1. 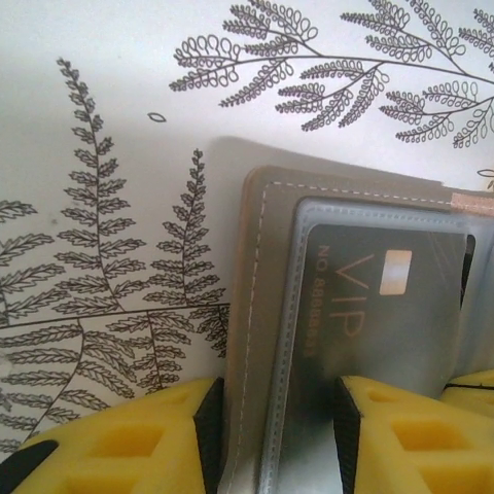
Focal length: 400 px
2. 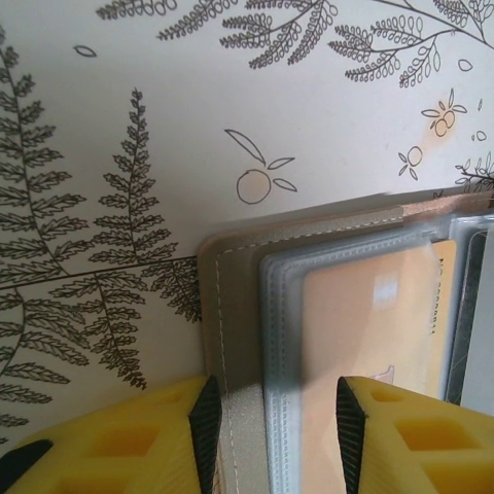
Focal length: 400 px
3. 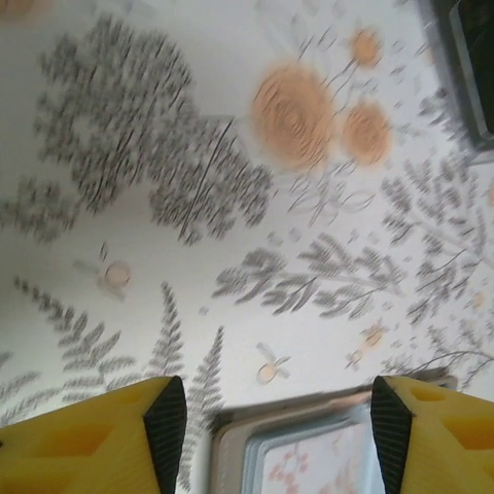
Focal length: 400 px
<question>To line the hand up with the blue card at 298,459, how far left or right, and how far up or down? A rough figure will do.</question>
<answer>right: 10mm; down: 79mm</answer>
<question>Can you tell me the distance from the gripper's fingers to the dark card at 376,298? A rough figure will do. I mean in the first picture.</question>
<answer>32mm</answer>
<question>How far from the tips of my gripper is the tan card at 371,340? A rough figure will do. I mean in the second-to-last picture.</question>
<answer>31mm</answer>
